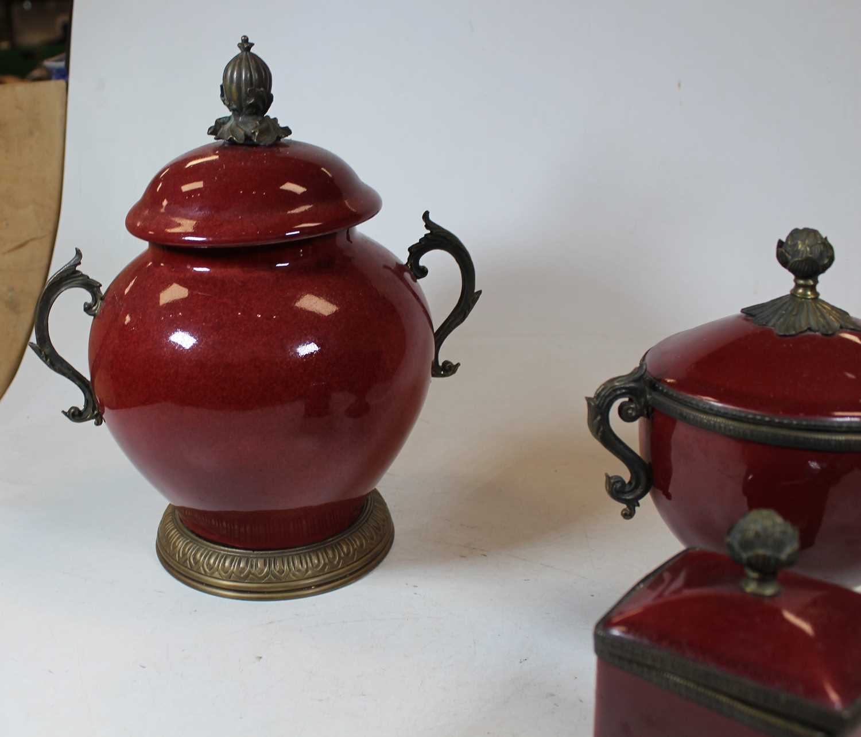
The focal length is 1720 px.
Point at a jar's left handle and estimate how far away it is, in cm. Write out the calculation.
Position in the image: (47, 346)
Opposite edges: (75, 250), (75, 421)
Size in the image = 421 - 250 = 171 px
Physical size ≈ 11.5 cm
Depth = focal length × physical size / size in the image = 1720 × 11.5 / 171 = 115.7 cm
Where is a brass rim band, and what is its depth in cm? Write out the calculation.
Position in the image: (276, 563)
Opposite edges: (165, 566), (390, 547)
Size in the image = √((390 - 165)² + (566 - 547)²) = 226 px
Physical size ≈ 15.4 cm
Depth = focal length × physical size / size in the image = 1720 × 15.4 / 226 = 117.2 cm
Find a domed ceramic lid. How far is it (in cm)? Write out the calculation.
Position in the image: (249, 177)
Opposite edges: (129, 210), (348, 165)
Size in the image = √((348 - 129)² + (210 - 165)²) = 224 px
Physical size ≈ 14.2 cm
Depth = focal length × physical size / size in the image = 1720 × 14.2 / 224 = 109.0 cm
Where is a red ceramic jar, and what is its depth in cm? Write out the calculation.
Position in the image: (263, 352)
Opposite edges: (245, 42), (271, 594)
Size in the image = √((271 - 245)² + (594 - 42)²) = 553 px
Physical size ≈ 35.4 cm
Depth = focal length × physical size / size in the image = 1720 × 35.4 / 553 = 110.1 cm
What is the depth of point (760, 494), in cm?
101.5
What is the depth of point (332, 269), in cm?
111.1
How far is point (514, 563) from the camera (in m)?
1.194
